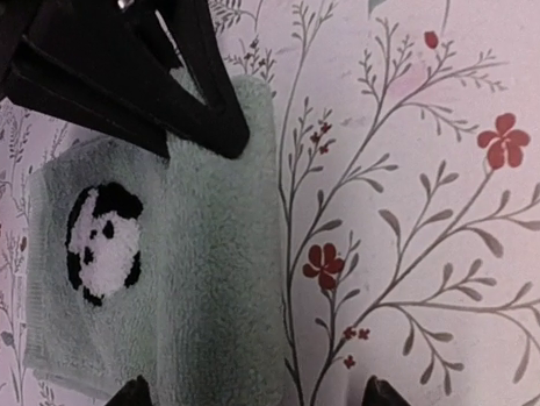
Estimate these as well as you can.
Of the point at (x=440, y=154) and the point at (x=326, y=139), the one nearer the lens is the point at (x=440, y=154).
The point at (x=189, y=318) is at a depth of 112 mm.
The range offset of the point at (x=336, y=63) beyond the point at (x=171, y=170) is 24 mm.
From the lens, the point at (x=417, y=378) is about 109 mm away.
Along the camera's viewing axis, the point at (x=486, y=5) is 123 mm out.
